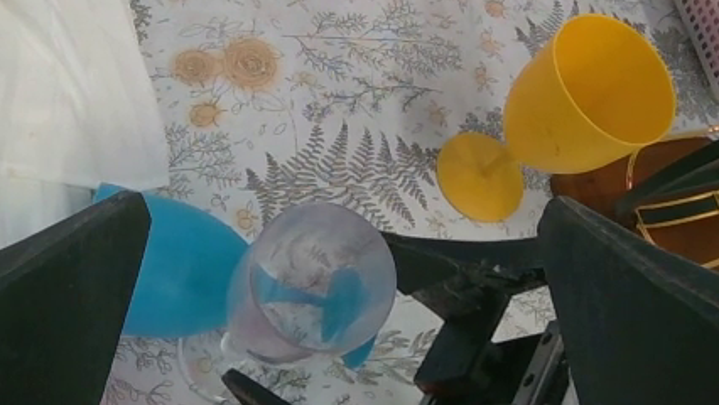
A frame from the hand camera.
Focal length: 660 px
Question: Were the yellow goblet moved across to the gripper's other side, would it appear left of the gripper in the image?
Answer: yes

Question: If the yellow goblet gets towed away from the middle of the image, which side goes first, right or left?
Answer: right

